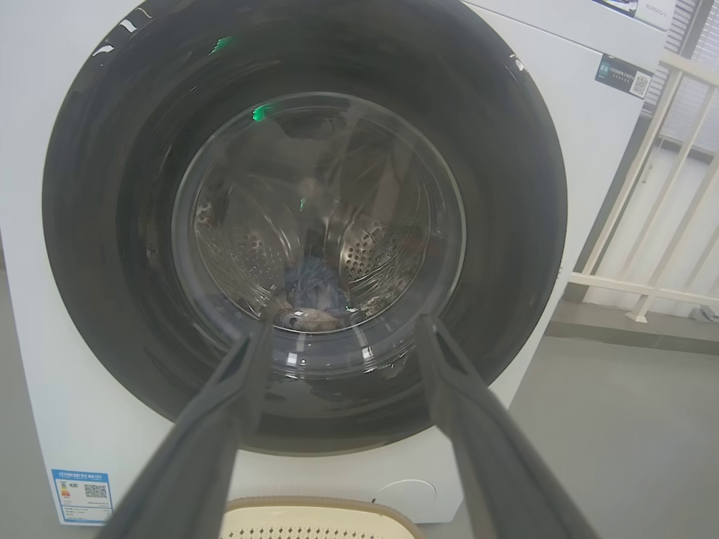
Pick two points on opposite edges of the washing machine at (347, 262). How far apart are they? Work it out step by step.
True span ≈ 59.0 cm
Edge pixels: (6, 262), (574, 262)
Apparent span = 574 - 6 = 568 px
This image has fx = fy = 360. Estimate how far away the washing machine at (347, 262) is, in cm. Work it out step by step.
Depth = focal length × true span / apparent span = 360 × 59.0 / 568 = 37.4 cm
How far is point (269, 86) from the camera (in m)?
0.29
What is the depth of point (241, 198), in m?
0.36
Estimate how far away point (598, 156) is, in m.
0.37
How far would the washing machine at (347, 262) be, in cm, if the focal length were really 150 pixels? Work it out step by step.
Depth = focal length × true span / apparent span = 150 × 59.0 / 568 = 15.6 cm
